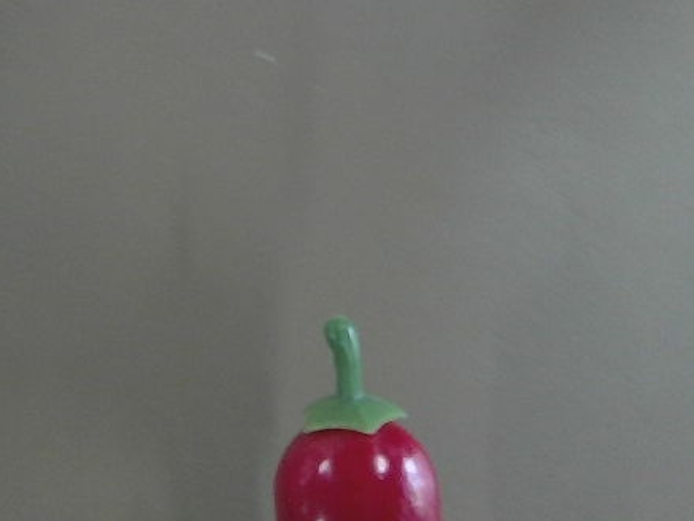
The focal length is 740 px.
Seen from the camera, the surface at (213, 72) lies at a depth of 26cm.
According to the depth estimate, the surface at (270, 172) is 25cm from the camera.
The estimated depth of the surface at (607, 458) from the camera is 25cm.
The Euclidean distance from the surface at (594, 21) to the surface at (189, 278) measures 18cm.
